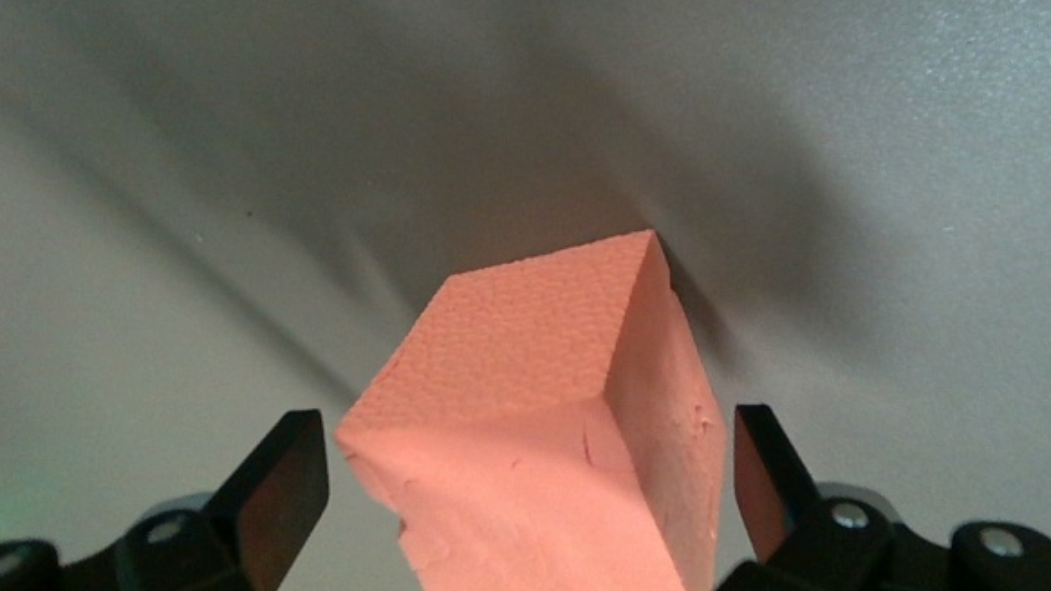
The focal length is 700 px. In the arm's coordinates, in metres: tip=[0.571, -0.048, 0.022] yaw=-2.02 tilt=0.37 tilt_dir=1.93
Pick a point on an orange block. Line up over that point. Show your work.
Orange block: pixel (540, 431)
Where the gripper would land: (532, 448)
Offset right in the picture: about 0.013 m
Offset up in the picture: about 0.032 m
Picture right, in the arm's axes = (cos(yaw), sin(yaw)) = (cos(-2.02), sin(-2.02)) = (-0.434, -0.901)
Picture up, in the arm's axes = (-sin(yaw), cos(yaw)) = (0.901, -0.434)
Move = offset right * picture right + offset up * picture up = 0.013 * (-0.434, -0.901) + 0.032 * (0.901, -0.434) = (0.023, -0.026) m
Goal = tip + move = (0.571, -0.048) + (0.023, -0.026) = (0.594, -0.074) m
Distance to move = sqrt(0.023^2 + (-0.026)^2) = 0.035 m
Lined up before the move (within 0.02 m)? 0.035 >= 0.02, so no
